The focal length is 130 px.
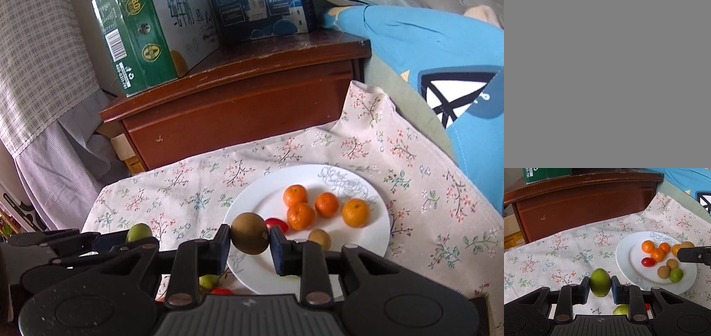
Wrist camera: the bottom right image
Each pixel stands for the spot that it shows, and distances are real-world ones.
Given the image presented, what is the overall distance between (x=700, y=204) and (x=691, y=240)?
0.385 ft

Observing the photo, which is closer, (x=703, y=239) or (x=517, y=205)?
(x=517, y=205)

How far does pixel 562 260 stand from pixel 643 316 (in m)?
0.26

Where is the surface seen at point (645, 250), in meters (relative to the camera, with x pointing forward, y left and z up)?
(0.308, -0.091, 0.004)

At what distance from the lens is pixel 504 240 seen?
0.40m

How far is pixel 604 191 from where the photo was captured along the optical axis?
1.117 feet

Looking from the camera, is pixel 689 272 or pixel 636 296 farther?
pixel 689 272

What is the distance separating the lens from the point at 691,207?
32.0 cm

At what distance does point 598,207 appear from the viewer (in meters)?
0.37

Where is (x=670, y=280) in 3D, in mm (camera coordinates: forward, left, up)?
(246, -131, -59)

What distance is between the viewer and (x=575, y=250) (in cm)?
32.4

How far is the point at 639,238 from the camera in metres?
0.35

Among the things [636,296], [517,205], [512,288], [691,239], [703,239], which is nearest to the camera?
[636,296]

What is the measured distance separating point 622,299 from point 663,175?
44.2 cm

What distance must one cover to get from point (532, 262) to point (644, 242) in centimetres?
28.2

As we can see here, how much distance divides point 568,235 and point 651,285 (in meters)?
0.25

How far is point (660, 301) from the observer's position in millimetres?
77

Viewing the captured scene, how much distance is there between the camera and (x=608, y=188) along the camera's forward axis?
33.9 centimetres

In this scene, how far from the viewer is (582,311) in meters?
0.21

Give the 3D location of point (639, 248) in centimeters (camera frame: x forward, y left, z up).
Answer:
(32.6, -8.0, 0.9)

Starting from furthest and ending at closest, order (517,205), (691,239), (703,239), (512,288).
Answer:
(691,239), (703,239), (517,205), (512,288)

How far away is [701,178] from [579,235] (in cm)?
38.5
